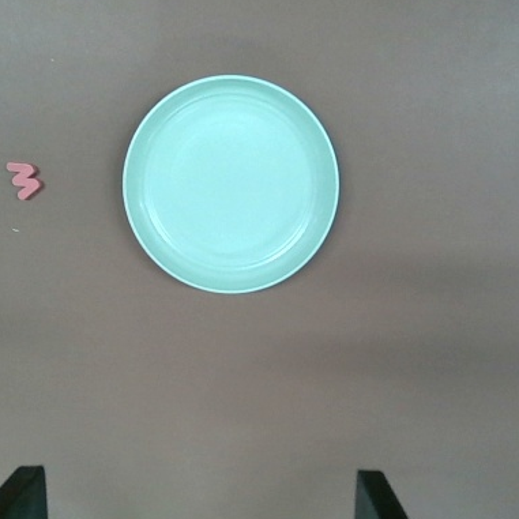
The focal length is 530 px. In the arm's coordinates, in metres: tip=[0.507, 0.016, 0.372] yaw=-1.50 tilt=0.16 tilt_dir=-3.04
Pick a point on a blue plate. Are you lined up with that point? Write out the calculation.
Blue plate: pixel (232, 181)
Spot straight below the gripper: (223, 246)
Offset right in the image ≈ 0.010 m
Offset up in the image ≈ 0.062 m
Image right, in the arm's axes = (cos(yaw), sin(yaw)) = (cos(-1.50), sin(-1.50)) = (0.071, -0.997)
Image up, in the arm's axes = (-sin(yaw), cos(yaw)) = (0.997, 0.071)
Move = offset right × image right + offset up × image up = 0.010 × (0.071, -0.997) + 0.062 × (0.997, 0.071) = (0.063, -0.006) m
Target = tip + move = (0.507, 0.016) + (0.063, -0.006) = (0.570, 0.010) m
Distance to move = √(0.063² + (-0.006)²) = 0.063 m
Lined up (within 0.02 m)? 0.063 ≥ 0.02, so no
